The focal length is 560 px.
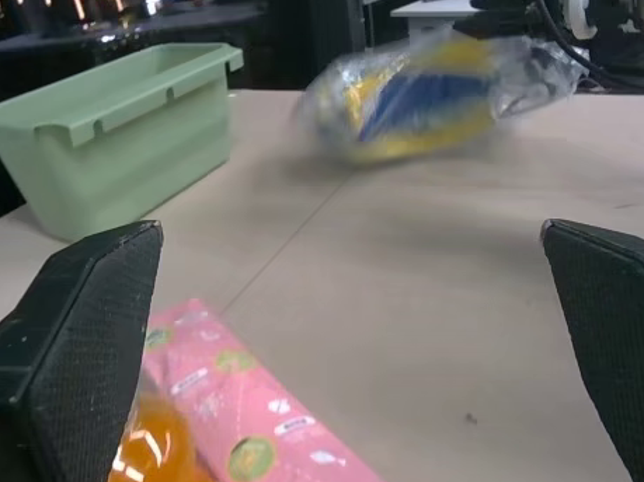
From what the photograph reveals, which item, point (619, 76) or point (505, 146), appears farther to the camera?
point (505, 146)

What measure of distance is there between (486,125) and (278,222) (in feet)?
0.75

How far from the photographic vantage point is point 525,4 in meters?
0.42

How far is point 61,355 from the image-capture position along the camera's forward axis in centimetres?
6.3

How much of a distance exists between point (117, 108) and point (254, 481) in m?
0.38

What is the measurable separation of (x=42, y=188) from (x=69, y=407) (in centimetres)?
54.4

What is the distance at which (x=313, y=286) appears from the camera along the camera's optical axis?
0.44m

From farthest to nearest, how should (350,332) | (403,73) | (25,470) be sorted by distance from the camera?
(403,73) → (350,332) → (25,470)

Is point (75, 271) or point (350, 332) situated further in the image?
point (350, 332)

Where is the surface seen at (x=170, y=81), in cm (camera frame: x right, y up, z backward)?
(-15.5, 16.3, -55.0)

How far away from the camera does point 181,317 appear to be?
361 millimetres

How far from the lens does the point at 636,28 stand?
1.266 feet

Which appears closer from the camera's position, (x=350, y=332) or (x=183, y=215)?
(x=350, y=332)

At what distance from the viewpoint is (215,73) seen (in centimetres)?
59.9

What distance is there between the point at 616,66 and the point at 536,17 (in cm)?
6.8

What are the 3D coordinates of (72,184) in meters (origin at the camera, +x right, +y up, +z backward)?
(-0.242, 0.055, -0.521)

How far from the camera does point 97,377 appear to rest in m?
0.07

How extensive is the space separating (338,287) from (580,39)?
26.1 cm

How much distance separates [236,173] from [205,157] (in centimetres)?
5.0

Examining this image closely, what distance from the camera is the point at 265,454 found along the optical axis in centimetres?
25.0

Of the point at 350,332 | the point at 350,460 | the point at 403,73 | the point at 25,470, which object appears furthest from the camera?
the point at 403,73

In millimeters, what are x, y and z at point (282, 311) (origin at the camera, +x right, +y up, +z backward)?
(-30, -53, -421)

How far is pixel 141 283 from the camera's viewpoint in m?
0.09
